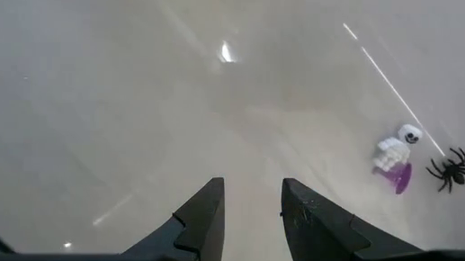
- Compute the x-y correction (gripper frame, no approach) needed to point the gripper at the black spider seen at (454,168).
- Move 5.6 inches to the right and 1.2 inches down.
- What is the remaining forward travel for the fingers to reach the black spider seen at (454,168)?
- Roughly 3.4 inches ahead of the tips.
